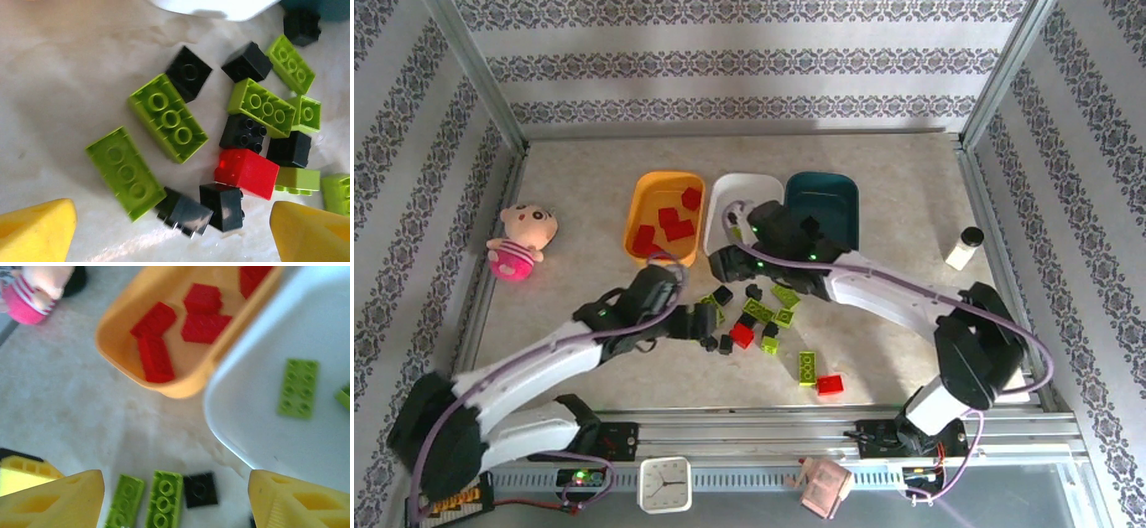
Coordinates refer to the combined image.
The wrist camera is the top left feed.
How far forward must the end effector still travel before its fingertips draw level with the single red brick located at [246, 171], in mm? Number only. 72
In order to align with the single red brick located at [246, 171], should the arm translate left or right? right
